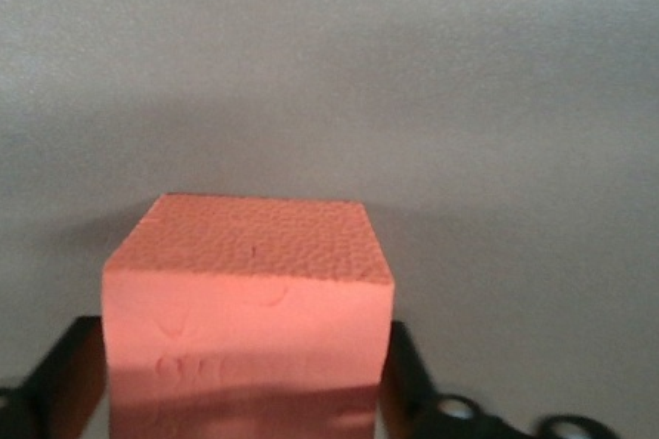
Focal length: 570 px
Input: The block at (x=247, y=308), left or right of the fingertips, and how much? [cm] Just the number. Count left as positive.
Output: -0.5
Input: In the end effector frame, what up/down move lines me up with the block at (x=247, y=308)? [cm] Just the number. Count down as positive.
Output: -3.4
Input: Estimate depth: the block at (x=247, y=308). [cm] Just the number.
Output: 11.4
